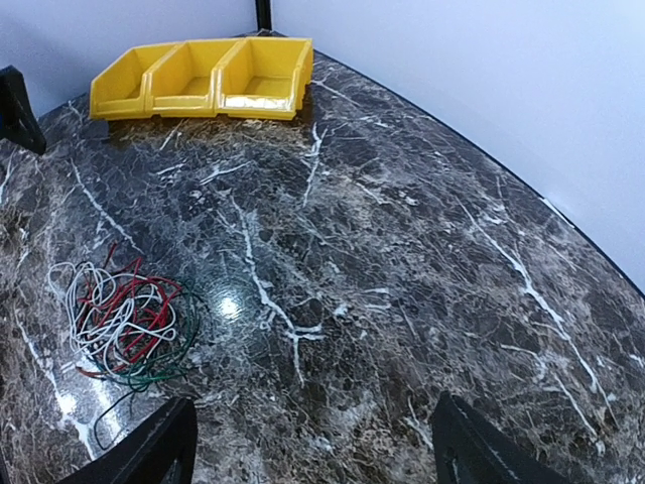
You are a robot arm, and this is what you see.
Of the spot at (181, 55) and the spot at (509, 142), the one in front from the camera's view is the spot at (509, 142).
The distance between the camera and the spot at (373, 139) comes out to 0.46 meters.
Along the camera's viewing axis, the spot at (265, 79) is 0.57 meters out.
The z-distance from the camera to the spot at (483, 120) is 0.47 meters.
